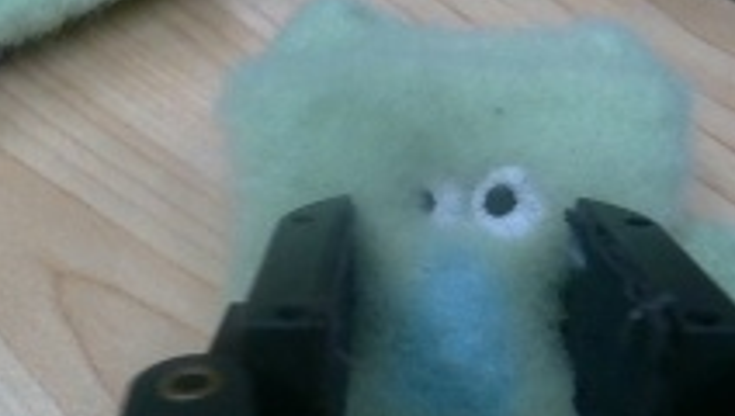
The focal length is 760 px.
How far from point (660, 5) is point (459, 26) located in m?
0.041

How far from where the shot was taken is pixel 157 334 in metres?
0.118

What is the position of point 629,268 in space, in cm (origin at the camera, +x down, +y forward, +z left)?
(0.6, 7.7, -2.7)

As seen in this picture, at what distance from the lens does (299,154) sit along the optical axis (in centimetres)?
9.6

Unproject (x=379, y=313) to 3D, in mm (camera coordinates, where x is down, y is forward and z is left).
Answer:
(12, 88, -1)

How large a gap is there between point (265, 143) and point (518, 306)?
0.125 ft

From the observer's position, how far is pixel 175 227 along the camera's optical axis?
12.7 cm

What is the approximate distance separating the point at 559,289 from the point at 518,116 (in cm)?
2.2

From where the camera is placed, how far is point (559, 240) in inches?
3.52

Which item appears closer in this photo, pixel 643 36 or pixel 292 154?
pixel 292 154

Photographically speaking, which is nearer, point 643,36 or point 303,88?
point 303,88

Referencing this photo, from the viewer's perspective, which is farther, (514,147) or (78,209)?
(78,209)

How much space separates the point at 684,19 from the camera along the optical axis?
14.6cm

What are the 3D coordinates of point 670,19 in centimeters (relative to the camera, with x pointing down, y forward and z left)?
(-3.7, 14.7, -5.9)

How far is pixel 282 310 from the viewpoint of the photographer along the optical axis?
0.229 ft

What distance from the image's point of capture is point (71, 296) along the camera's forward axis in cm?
12.2

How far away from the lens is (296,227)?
87mm

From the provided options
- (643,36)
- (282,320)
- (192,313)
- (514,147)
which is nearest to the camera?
(282,320)

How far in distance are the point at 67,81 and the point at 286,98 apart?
6.3 cm

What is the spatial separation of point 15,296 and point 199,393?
2.75 inches

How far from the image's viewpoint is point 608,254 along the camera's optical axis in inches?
3.17

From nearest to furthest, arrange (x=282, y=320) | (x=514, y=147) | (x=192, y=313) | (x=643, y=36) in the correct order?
1. (x=282, y=320)
2. (x=514, y=147)
3. (x=192, y=313)
4. (x=643, y=36)

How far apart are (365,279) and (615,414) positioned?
0.104 ft
